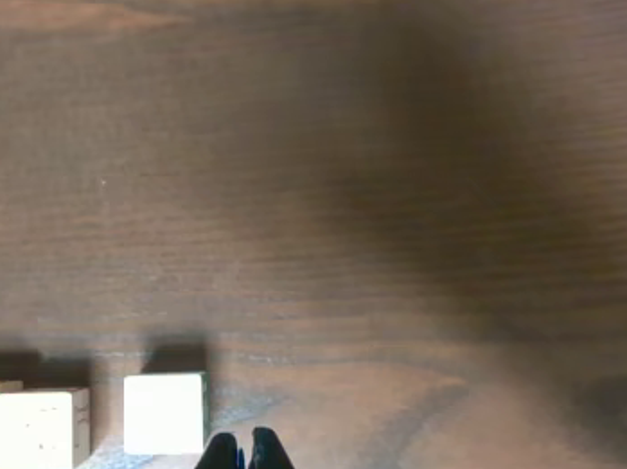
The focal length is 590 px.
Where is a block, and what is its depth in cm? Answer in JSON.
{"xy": [164, 398], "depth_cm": 22.6}
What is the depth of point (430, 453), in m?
0.247
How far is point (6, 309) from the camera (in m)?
0.264
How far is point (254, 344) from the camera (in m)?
0.257
